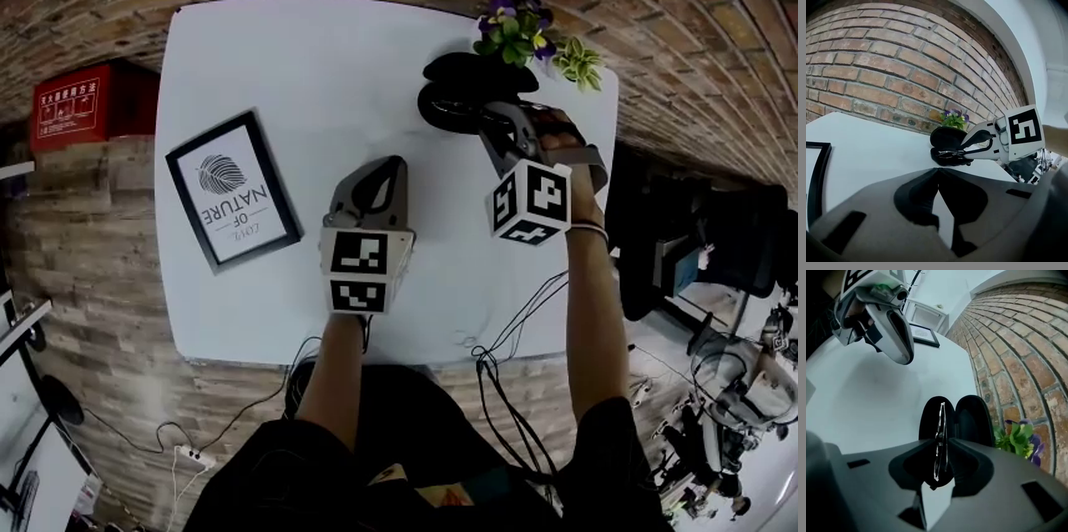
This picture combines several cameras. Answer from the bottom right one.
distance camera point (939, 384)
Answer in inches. It's roughly 8.2 in from the lens.
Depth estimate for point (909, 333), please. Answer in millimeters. Around 110 mm.
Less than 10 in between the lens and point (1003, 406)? yes
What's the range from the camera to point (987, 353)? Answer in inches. It's roughly 10.8 in from the lens.
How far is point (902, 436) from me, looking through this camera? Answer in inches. Its depth is about 4.9 in.
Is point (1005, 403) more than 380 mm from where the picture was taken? no
